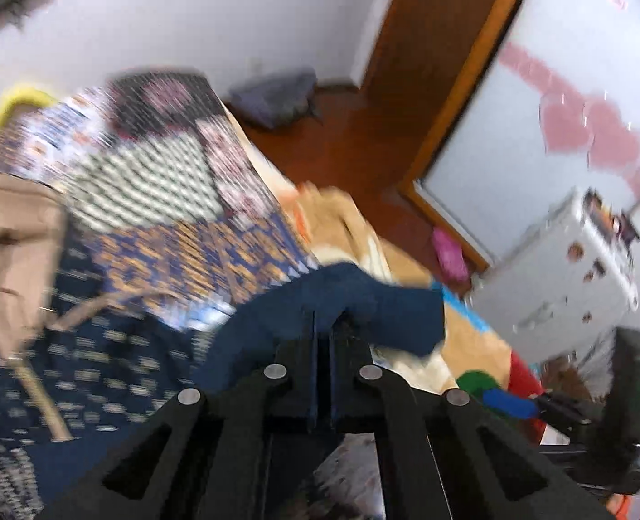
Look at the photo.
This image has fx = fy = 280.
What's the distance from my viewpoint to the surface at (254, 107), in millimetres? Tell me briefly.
Close to 1146 mm.

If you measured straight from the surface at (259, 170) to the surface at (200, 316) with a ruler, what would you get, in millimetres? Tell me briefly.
Roughly 261 mm in a straight line.

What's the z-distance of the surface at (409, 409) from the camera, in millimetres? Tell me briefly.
Its depth is about 63 mm.

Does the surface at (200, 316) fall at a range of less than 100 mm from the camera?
no

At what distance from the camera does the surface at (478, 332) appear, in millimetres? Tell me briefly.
284 mm from the camera.

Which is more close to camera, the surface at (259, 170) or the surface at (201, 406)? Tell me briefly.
The surface at (201, 406), by the look of it.

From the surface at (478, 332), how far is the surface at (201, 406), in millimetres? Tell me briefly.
I'd say 315 mm.

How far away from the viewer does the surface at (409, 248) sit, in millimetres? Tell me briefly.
Somewhere near 1091 mm.

